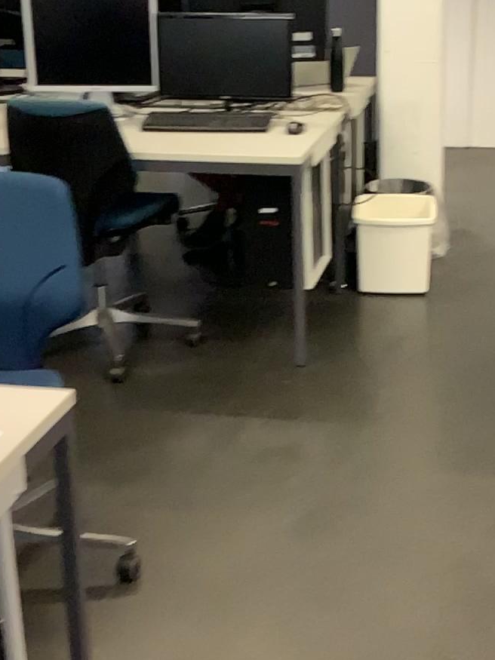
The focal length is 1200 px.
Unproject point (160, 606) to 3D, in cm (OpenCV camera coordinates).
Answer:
(-19, 62, 277)

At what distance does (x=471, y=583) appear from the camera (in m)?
2.81

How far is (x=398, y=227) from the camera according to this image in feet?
15.4

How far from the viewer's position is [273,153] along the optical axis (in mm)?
4019

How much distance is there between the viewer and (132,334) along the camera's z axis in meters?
4.17

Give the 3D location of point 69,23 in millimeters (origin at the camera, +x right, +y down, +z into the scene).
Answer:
(-652, -1127, 4427)

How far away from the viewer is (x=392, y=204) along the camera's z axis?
15.6ft

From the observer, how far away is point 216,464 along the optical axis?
11.3 ft

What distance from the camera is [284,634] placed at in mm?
2649

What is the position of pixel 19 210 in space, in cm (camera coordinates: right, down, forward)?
(-54, -28, 286)

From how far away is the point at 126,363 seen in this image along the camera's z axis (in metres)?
4.05

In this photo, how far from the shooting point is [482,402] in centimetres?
375
